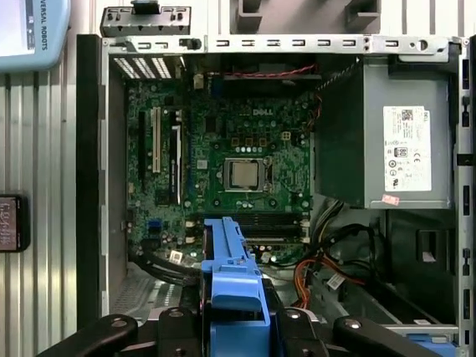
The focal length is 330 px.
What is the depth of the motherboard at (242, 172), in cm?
43.9
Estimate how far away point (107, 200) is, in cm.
29.2
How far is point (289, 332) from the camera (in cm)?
9.8
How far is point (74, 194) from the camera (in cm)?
46.0
